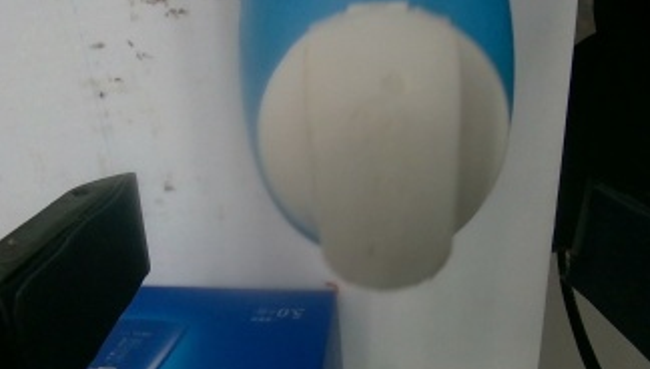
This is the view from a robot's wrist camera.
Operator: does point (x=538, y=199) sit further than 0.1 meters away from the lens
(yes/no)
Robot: Yes.
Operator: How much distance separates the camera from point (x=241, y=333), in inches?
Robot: I'd say 10.9 inches.
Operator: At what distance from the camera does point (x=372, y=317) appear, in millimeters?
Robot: 320 millimeters, roughly.
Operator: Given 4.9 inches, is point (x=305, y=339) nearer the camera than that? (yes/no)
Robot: No.
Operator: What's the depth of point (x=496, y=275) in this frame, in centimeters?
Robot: Around 29.9 centimeters.
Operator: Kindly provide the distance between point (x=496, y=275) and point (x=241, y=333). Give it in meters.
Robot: approx 0.173 meters
